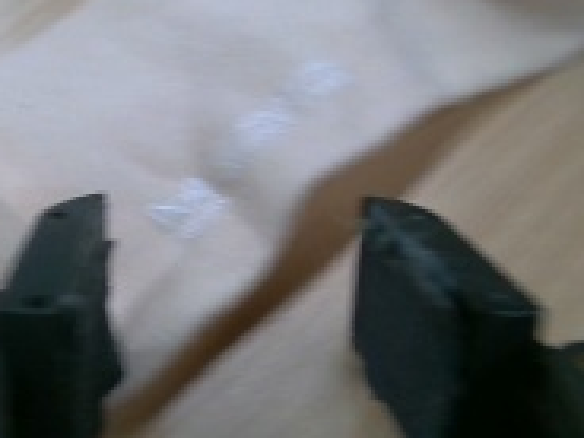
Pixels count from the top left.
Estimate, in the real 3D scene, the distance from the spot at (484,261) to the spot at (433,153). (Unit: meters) 0.057 m
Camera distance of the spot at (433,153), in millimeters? 141 mm
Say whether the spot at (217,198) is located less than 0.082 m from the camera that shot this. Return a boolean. false
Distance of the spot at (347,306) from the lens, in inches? 4.6 in
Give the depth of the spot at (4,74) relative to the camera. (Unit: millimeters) 146 mm
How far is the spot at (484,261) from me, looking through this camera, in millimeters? 87 mm
